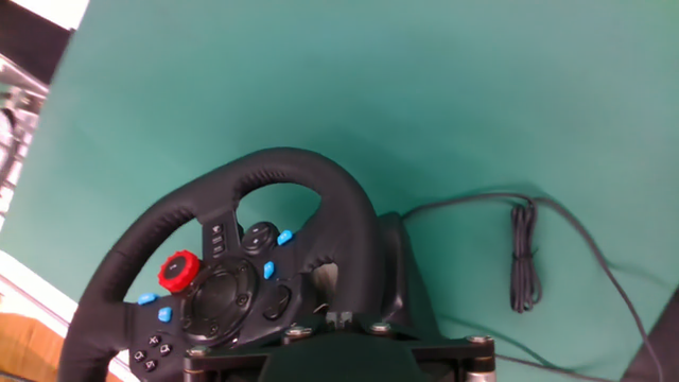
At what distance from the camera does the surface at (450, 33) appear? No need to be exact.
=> About 456 millimeters.
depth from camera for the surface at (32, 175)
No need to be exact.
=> About 574 millimeters.
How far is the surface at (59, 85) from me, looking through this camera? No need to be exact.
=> About 549 millimeters.
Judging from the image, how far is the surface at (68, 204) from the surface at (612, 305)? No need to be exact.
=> About 599 millimeters.
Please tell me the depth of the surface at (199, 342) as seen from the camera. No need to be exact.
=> About 351 millimeters.
